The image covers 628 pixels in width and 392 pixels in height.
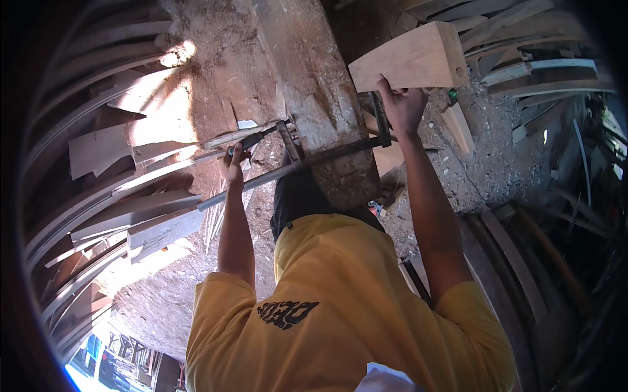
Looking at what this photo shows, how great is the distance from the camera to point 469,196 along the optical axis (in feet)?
5.468

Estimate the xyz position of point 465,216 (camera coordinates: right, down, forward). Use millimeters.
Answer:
(1391, 126, 1716)

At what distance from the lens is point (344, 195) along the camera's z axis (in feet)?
2.229

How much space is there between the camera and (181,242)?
1288mm

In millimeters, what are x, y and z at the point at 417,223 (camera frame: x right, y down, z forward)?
(175, 39, 370)

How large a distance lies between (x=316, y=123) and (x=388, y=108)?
251 millimetres

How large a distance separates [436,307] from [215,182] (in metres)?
1.236

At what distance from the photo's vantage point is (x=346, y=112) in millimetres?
532

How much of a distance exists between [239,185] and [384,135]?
440mm

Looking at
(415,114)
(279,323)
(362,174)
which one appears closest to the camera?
(279,323)

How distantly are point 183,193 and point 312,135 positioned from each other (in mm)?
991

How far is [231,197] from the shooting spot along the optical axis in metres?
0.501

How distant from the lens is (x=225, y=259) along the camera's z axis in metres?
0.404

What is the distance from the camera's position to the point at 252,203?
1.276 meters

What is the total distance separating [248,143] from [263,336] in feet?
1.636

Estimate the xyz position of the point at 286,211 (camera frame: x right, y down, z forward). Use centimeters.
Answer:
(-11.2, 1.9, 52.4)

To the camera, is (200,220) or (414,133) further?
(200,220)

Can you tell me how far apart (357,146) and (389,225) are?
117.4 centimetres

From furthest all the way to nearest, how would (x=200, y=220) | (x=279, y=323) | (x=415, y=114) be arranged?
(x=200, y=220) > (x=415, y=114) > (x=279, y=323)

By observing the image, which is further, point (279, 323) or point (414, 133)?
point (414, 133)

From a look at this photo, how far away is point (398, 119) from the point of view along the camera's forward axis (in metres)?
0.350

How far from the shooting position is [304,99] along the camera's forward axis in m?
0.511
